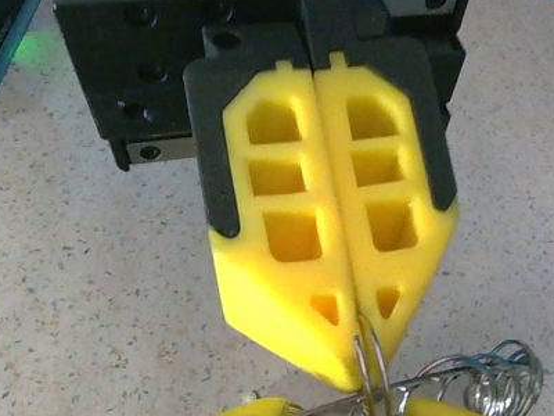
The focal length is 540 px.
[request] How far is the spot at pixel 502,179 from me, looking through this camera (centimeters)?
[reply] 40.4 cm
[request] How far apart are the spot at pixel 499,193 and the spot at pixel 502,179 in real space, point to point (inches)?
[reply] 0.6 in
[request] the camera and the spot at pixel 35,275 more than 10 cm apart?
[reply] yes
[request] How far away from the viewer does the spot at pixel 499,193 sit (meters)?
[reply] 0.395 m
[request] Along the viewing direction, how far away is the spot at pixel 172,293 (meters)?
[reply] 0.305 m
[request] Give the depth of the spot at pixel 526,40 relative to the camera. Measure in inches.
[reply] 21.1 in
